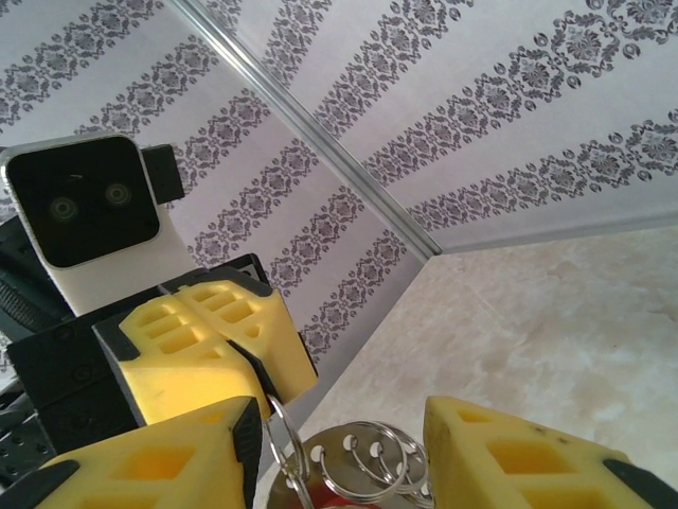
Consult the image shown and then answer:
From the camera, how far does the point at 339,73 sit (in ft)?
2.196

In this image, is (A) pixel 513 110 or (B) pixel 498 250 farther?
(B) pixel 498 250

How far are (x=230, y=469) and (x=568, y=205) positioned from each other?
598 millimetres

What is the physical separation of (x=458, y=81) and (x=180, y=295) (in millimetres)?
492

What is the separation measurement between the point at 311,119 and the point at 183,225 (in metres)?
0.323

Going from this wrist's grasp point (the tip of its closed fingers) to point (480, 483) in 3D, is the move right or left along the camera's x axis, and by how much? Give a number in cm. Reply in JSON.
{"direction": "right", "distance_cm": 2.0}

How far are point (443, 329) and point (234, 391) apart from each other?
1.846 ft

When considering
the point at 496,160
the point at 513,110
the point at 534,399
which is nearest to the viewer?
the point at 534,399

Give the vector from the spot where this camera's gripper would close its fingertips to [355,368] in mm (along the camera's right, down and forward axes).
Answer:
(29, 165, 670)

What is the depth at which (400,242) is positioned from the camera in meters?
0.910

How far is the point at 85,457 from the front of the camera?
0.065 metres

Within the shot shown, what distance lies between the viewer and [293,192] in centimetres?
83.8

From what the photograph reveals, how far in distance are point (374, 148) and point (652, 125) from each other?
448 millimetres

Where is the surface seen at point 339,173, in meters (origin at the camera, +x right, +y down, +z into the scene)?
(0.001, -0.178, 0.868)

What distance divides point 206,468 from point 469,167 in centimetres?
63.9

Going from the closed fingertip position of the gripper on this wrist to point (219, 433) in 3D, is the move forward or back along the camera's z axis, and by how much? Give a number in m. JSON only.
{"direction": "back", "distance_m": 0.021}

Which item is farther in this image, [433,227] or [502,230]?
[433,227]

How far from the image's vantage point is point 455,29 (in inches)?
18.49

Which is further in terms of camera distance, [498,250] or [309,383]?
[498,250]

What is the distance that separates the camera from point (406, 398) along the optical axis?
0.576m

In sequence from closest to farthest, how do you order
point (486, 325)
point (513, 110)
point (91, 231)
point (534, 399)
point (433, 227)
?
point (91, 231) → point (534, 399) → point (513, 110) → point (486, 325) → point (433, 227)

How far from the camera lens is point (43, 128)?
697 millimetres

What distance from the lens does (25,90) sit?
691 millimetres

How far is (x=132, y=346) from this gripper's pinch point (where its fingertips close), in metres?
0.065

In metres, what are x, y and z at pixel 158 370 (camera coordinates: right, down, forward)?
(-0.046, 0.028, 0.106)

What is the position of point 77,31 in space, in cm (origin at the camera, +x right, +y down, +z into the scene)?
(-45.7, -39.8, 72.1)

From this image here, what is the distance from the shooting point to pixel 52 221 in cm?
14.0
